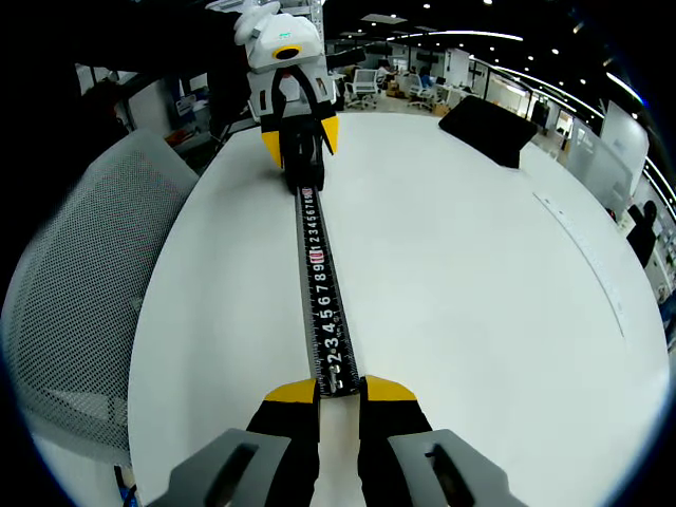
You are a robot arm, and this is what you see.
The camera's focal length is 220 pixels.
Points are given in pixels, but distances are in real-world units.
Query: What's the as-the-crow-flies distance from pixel (164,208) to pixel (373,152)? Roughly is fine.
Result: 34 cm
Query: What's the as-the-crow-flies distance from pixel (250,263) to pixel (340,351)? Roughly is fine.
Result: 12 cm
Query: What's the as-the-crow-flies distance from pixel (466,266) to pixel (214,357)? Roughly is fine.
Result: 22 cm
Query: farther from camera: pixel (504,337) than pixel (373,152)?
Result: no
